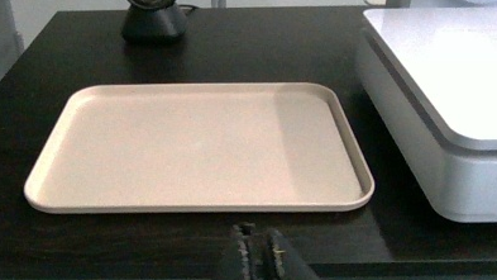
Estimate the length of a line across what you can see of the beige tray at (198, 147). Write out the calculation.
True size ≈ 29.9 cm
Opposite edges: (43, 148), (356, 146)
Size in the image = √((356 - 43)² + (148 - 146)²) = 313 px
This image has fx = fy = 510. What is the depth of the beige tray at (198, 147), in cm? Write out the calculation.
Depth = focal length × true size / size in the image = 510 × 29.9 / 313 = 48.7 cm
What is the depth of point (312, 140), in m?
0.51
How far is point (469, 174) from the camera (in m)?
0.36
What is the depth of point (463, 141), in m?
0.36
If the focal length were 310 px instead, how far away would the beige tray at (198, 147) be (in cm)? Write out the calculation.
Depth = focal length × true size / size in the image = 310 × 29.9 / 313 = 29.6 cm
